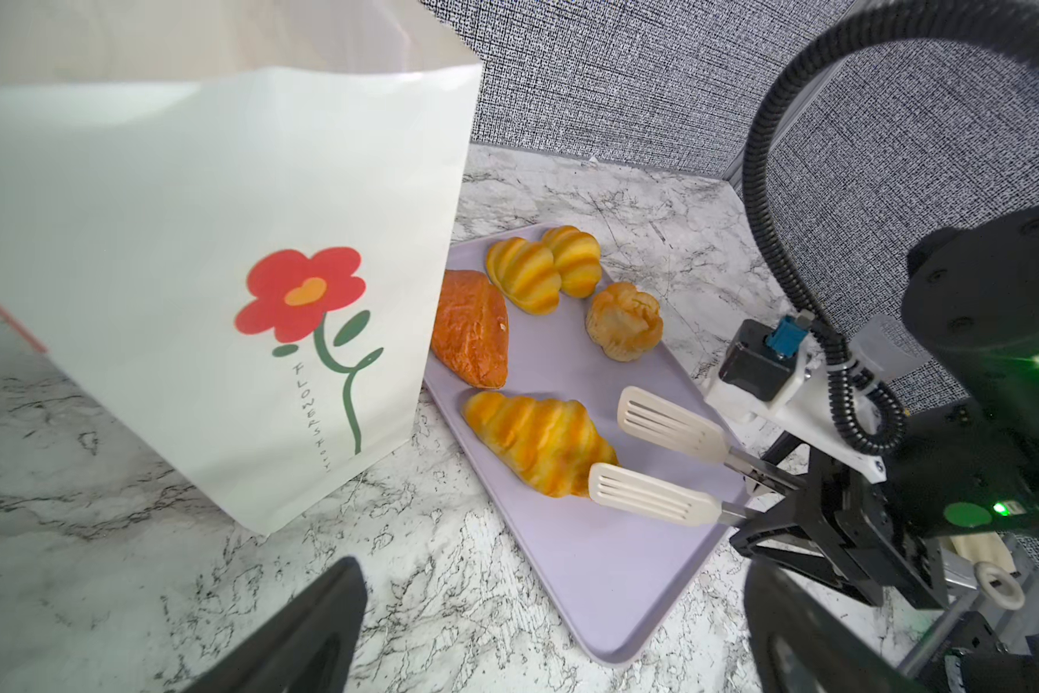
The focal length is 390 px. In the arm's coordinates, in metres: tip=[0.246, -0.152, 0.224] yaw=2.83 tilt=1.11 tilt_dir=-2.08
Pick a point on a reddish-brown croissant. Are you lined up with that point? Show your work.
Reddish-brown croissant: pixel (471, 328)
Where the gripper would land if it went straight down: (427, 623)
Error right in the image: about -0.001 m
Error up in the image: about 0.200 m
Image right, in the arm's axes = (cos(yaw), sin(yaw)) = (cos(2.83), sin(2.83)) = (-0.952, 0.307)
Image up, in the arm's axes = (-sin(yaw), cos(yaw)) = (-0.307, -0.952)
Move = error right * image right + error up * image up = -0.001 * (-0.952, 0.307) + 0.200 * (-0.307, -0.952) = (-0.060, -0.191) m
Goal = tip + move = (0.246, -0.152) + (-0.060, -0.191) = (0.186, -0.343) m
Length of the move = sqrt((-0.060)^2 + (-0.191)^2) = 0.200 m
Lined up (within 0.02 m)? 0.200 >= 0.02, so no
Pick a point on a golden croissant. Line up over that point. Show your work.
Golden croissant: pixel (538, 439)
Where the gripper would land if it went straight down: (427, 623)
Error right in the image: about 0.058 m
Error up in the image: about 0.109 m
Image right, in the arm's axes = (cos(yaw), sin(yaw)) = (cos(2.83), sin(2.83)) = (-0.952, 0.307)
Image up, in the arm's axes = (-sin(yaw), cos(yaw)) = (-0.307, -0.952)
Move = error right * image right + error up * image up = 0.058 * (-0.952, 0.307) + 0.109 * (-0.307, -0.952) = (-0.089, -0.086) m
Goal = tip + move = (0.246, -0.152) + (-0.089, -0.086) = (0.157, -0.238) m
Length of the move = sqrt((-0.089)^2 + (-0.086)^2) = 0.124 m
Lined up before moving (within 0.02 m)? 0.124 >= 0.02, so no
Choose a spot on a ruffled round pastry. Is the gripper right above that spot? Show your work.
Ruffled round pastry: pixel (623, 319)
Where the gripper would land if it went straight down: (427, 623)
Error right in the image: about 0.151 m
Error up in the image: about 0.247 m
Image right, in the arm's axes = (cos(yaw), sin(yaw)) = (cos(2.83), sin(2.83)) = (-0.952, 0.307)
Image up, in the arm's axes = (-sin(yaw), cos(yaw)) = (-0.307, -0.952)
Move = error right * image right + error up * image up = 0.151 * (-0.952, 0.307) + 0.247 * (-0.307, -0.952) = (-0.220, -0.189) m
Goal = tip + move = (0.246, -0.152) + (-0.220, -0.189) = (0.026, -0.341) m
Length of the move = sqrt((-0.220)^2 + (-0.189)^2) = 0.290 m
Lined up (within 0.02 m)? 0.290 >= 0.02, so no
